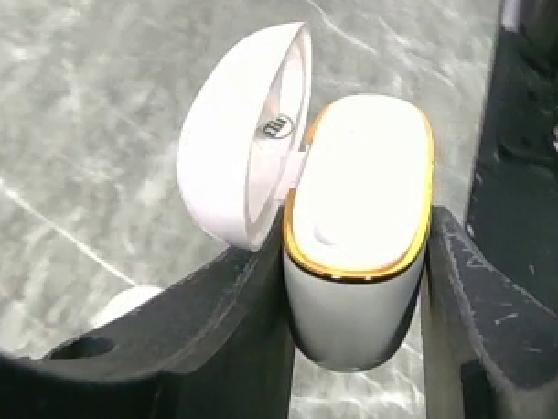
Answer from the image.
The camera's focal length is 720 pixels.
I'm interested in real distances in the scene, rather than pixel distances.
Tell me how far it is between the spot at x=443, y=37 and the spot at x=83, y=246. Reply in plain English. That's roughly 268 mm.
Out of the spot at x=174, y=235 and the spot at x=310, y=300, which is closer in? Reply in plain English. Closer: the spot at x=310, y=300
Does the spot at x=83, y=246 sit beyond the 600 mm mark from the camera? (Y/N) N
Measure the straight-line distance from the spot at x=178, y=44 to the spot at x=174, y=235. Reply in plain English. That's roughly 144 mm.
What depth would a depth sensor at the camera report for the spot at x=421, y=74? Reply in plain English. 463 mm from the camera.
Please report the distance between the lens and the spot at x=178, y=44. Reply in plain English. Close to 477 mm.
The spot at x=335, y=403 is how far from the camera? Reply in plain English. The depth is 349 mm.
